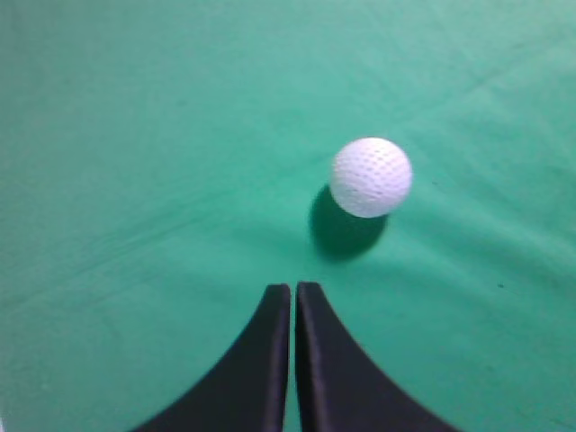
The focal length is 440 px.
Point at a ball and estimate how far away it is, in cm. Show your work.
Position in the image: (371, 182)
Edge pixels: (331, 177), (411, 177)
Span in the image = 411 − 331 = 80 px
Actual span ≈ 3.7 cm
Depth = focal length × actual span ÷ span in the image = 440 × 3.7 ÷ 80 = 20.4 cm
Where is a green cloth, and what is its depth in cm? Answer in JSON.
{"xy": [173, 130], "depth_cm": 25.1}
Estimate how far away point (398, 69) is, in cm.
25.9
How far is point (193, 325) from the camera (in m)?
0.226
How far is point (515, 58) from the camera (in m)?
0.260
